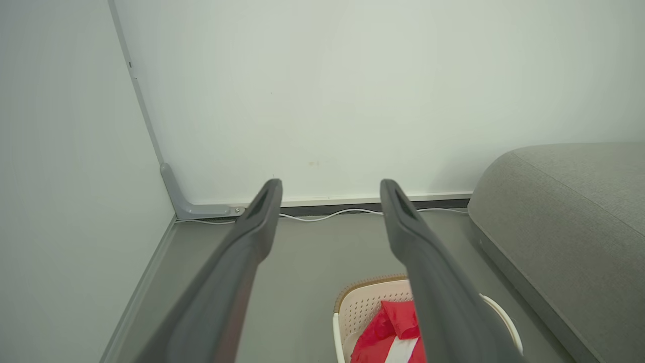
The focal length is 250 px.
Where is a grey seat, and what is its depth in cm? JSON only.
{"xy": [556, 207], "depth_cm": 43.6}
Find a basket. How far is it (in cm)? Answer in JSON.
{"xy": [359, 299], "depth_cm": 44.0}
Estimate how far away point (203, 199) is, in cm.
69.0
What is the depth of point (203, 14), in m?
0.466
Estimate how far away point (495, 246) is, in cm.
56.6
